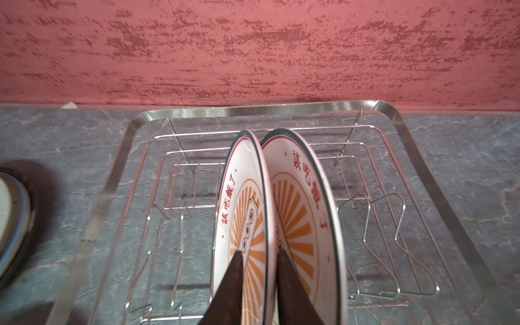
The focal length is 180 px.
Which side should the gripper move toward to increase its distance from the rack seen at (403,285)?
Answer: left
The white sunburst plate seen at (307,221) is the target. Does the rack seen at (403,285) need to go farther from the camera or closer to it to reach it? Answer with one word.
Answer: closer
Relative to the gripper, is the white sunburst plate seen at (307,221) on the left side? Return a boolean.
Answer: False
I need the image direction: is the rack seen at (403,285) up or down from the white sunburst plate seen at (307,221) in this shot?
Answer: down
